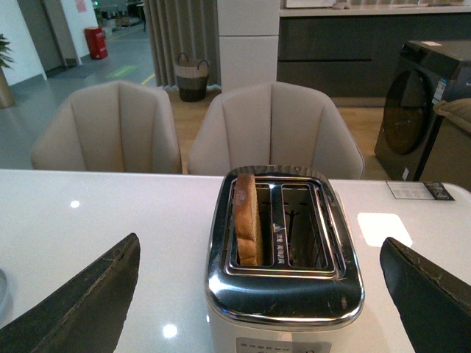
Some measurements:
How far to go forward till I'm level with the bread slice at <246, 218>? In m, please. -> 0.166
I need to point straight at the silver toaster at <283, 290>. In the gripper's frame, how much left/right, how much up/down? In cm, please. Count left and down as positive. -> [-3.5, 14.8]
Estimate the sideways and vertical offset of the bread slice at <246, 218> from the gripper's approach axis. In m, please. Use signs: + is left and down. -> [-0.003, 0.117]
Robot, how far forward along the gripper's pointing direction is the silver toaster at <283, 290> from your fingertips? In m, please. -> 0.101
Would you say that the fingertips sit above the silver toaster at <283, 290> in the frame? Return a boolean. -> True
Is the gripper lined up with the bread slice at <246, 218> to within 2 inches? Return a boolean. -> False
